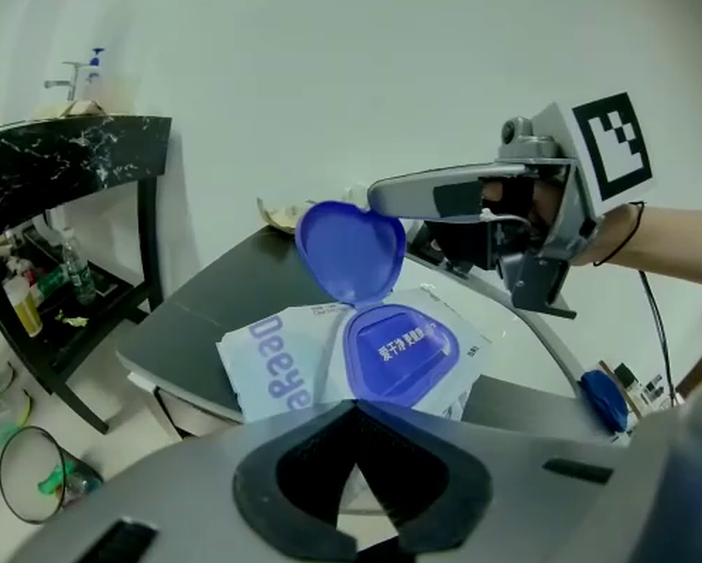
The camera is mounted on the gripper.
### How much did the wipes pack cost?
The photo doesn't show a price, so I can't tell.

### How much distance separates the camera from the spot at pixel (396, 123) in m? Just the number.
0.382

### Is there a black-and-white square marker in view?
Yes, there is.

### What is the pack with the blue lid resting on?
It is resting on a table with a dark section and a white section.

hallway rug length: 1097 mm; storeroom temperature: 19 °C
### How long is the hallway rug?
1097 mm

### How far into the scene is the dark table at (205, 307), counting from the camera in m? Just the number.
0.124

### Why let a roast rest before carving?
Resting lets the juices settle so the meat stays moist when it is cut.

